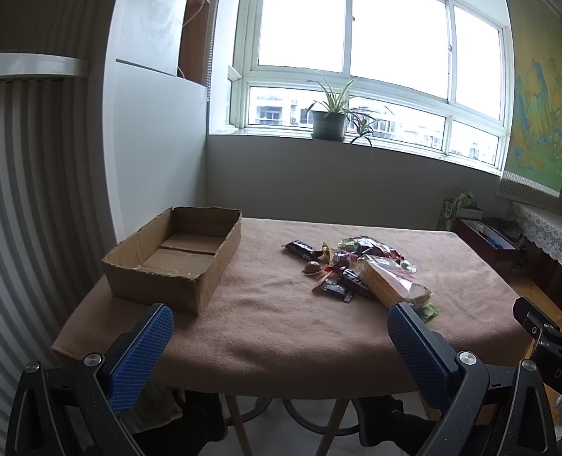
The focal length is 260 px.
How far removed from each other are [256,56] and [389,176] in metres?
1.195

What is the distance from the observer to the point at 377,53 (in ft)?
4.629

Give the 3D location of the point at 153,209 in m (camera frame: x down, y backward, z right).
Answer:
(-0.046, -0.590, -0.323)

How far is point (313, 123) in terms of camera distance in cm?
98.7

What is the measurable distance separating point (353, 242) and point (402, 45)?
1.787 m

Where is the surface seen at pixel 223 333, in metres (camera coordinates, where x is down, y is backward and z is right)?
(0.129, -0.287, -0.070)

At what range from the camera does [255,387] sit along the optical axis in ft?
0.829

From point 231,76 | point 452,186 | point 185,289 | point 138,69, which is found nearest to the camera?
point 185,289

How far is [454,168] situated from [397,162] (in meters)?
0.323

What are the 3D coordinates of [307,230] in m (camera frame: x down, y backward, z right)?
(0.006, -0.595, 0.062)

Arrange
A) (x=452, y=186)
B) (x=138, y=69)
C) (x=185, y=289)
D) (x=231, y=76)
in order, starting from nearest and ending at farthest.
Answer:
(x=185, y=289) → (x=138, y=69) → (x=452, y=186) → (x=231, y=76)

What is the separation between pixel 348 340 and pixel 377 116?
172.8cm

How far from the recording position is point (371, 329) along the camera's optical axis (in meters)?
0.307

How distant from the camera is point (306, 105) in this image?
1608 millimetres

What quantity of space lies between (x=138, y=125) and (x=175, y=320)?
41.7cm

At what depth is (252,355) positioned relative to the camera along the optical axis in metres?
0.266

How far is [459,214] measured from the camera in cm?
94.3

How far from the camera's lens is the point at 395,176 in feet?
3.303

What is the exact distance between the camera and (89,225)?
1.335 feet

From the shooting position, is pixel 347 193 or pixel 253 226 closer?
pixel 253 226

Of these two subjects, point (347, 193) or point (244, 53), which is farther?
point (244, 53)

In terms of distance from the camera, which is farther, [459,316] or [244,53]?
[244,53]

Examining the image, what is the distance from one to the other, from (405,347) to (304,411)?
2.449ft
